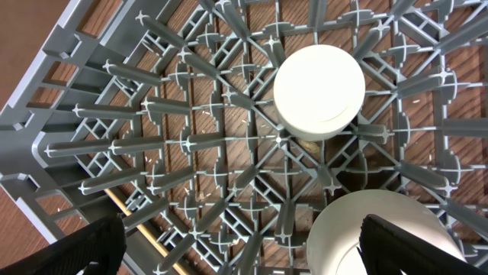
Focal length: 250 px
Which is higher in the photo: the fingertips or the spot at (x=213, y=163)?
the spot at (x=213, y=163)
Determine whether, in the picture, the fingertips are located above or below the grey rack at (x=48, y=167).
below
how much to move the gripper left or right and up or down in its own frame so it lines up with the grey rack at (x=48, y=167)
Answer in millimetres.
left by 232 and down by 84
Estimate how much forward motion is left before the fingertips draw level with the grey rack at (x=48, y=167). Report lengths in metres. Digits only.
0.177
